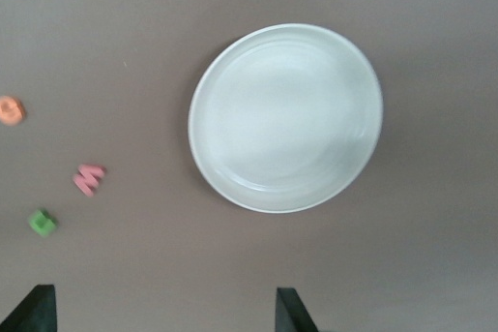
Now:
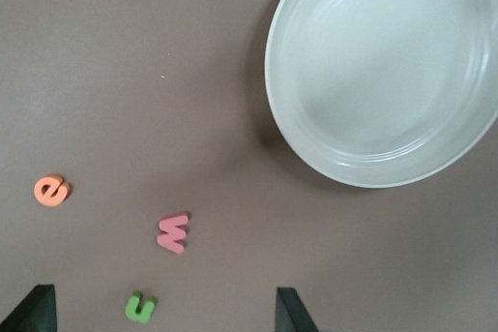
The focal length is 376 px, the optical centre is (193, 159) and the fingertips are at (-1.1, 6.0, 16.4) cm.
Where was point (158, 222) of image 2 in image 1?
[79, 165]
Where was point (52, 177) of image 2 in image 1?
[14, 101]
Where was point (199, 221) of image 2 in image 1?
[112, 178]
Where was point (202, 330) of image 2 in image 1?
[84, 257]
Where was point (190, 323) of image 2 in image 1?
[77, 249]
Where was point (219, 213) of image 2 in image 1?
[128, 178]
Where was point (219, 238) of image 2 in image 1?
[122, 196]
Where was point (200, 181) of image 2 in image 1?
[122, 150]
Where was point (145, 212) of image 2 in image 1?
[73, 155]
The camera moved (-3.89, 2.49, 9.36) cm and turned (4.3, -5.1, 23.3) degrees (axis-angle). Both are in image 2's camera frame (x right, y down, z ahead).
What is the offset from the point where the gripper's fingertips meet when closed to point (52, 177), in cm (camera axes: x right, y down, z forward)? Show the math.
Same point in image 1: (14, 101)
Lens distortion: small
Without the rotation = (14, 101) rotated by (-4.3, 5.1, -23.3) degrees = (51, 196)
Shift in y = 196 − 177 = 19 px
Pixels from centre = 196 − 159 = 37 px
Depth = (focal length × move down − pixels from centre × move ahead) / shift = (376 × 2.49 − 37 × 9.36) / 19 = (936.24 − 346.32) / 19 = 589.92 / 19 = 31.0 cm
Right of the camera = (x − centre x) × depth / focal length = (52 − 193) × 31.0 / 376 = -11.6 cm
Down from the camera = (y − centre y) × depth / focal length = (177 − 159) × 31.0 / 376 = 1.5 cm
Offset = (right, down, depth) − fingertips = (-11.6, 1.5, 31.0) − (-1.1, 6.0, 16.4) = (-10.5, -4.5, 14.6) cm
Between the fingers? no
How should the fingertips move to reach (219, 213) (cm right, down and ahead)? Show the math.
Same point in image 1: (128, 178)
Lens distortion: small
Without the rotation = (128, 178) rotated by (-4.3, 5.1, -23.3) degrees = (179, 223)
Shift in x = 179 − 219 = -40 px
Pixels from centre = 179 − 193 = -14 px
Depth = (focal length × move right − pixels from centre × move ahead) / shift = (376 × (-3.89) − (-14) × 9.36) / (-40) = (-1462.64 − (-131.04)) / (-40) = -1331.6 / (-40) = 33.3 cm
Right of the camera = (x − centre x) × depth / focal length = (219 − 193) × 33.3 / 376 = 2.3 cm
Down from the camera = (y − centre y) × depth / focal length = (213 − 159) × 33.3 / 376 = 4.8 cm
Offset = (right, down, depth) − fingertips = (2.3, 4.8, 33.3) − (-1.1, 6.0, 16.4) = (3.4, -1.2, 16.9) cm
Between the fingers? no
